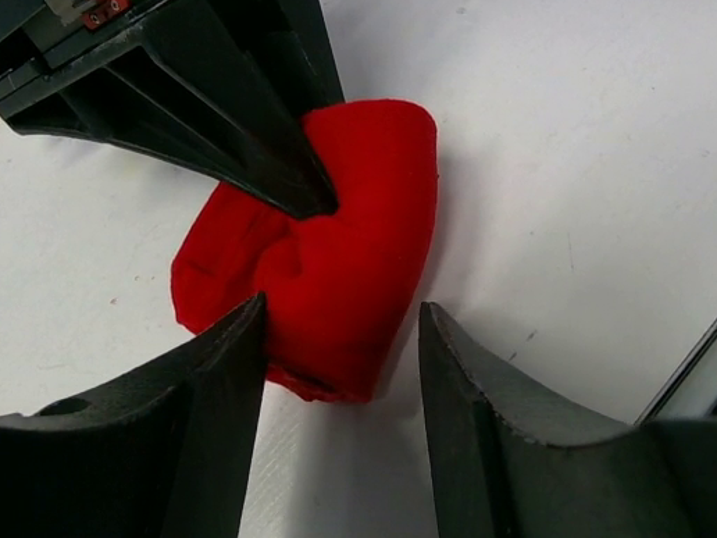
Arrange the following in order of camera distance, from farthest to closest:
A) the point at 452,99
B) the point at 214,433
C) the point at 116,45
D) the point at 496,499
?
1. the point at 452,99
2. the point at 116,45
3. the point at 214,433
4. the point at 496,499

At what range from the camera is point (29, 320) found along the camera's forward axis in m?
0.217

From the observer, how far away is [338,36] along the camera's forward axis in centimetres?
23.3

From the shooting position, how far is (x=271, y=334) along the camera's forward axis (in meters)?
0.141

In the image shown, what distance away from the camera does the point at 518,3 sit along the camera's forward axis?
0.210 meters

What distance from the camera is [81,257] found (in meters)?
0.223

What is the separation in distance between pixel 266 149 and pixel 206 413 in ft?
0.260

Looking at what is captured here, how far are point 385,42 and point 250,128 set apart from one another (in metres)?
0.107

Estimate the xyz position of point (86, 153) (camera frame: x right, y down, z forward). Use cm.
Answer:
(-12.6, -5.4, 25.1)

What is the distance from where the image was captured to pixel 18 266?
23.2 centimetres

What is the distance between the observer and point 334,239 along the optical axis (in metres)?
0.148

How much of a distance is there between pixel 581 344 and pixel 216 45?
124mm

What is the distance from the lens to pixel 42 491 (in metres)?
0.053

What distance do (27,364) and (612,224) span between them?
213mm

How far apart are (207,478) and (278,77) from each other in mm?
118

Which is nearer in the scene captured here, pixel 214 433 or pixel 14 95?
pixel 214 433

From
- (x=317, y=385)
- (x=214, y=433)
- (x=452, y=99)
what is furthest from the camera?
(x=452, y=99)

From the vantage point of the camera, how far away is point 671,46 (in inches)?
7.13

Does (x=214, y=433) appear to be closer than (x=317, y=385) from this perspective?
Yes

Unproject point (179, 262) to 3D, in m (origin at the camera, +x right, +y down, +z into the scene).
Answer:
(-0.059, -0.002, 0.181)

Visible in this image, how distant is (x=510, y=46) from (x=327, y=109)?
87 millimetres

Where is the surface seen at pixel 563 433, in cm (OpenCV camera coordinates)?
(2.4, 1.9, 6.4)

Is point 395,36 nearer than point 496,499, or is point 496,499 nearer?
point 496,499
